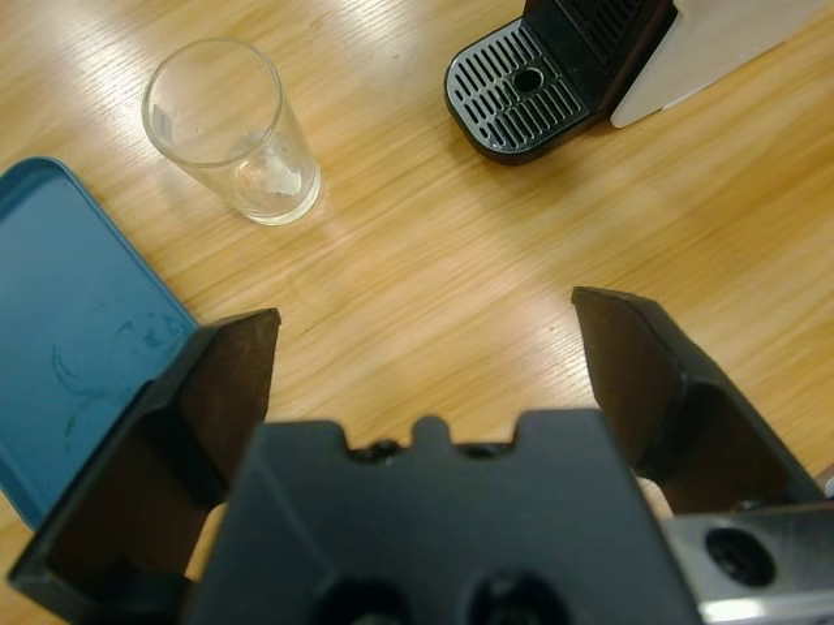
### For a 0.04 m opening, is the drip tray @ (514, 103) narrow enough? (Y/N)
N.

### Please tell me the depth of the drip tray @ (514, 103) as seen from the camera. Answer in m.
~0.247 m.

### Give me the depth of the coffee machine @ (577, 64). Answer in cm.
~23.1 cm.

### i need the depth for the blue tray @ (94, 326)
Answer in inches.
~10.3 in.

